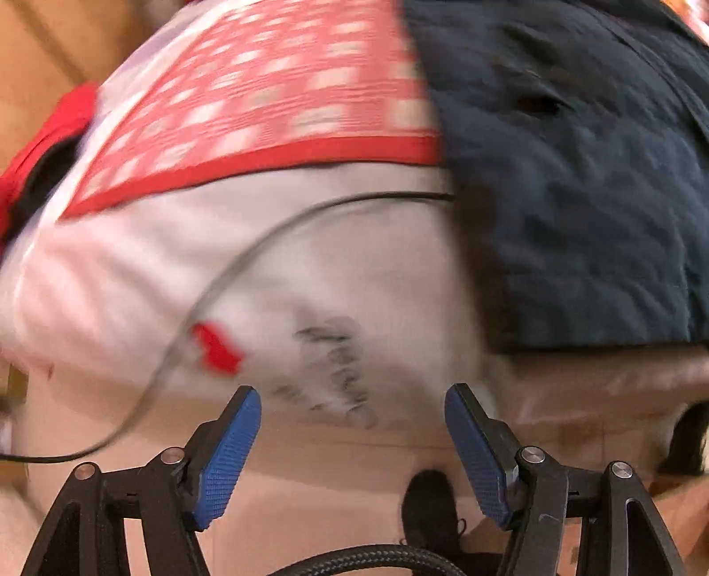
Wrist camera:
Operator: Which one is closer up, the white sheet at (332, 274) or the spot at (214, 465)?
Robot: the spot at (214, 465)
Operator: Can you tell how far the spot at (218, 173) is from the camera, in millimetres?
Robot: 209 millimetres
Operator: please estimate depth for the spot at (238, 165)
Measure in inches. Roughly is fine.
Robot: 8 inches
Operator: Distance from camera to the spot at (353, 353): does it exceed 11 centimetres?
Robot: yes
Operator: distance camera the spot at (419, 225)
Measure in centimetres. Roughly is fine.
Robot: 17 centimetres
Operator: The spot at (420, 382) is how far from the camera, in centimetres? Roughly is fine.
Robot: 14 centimetres
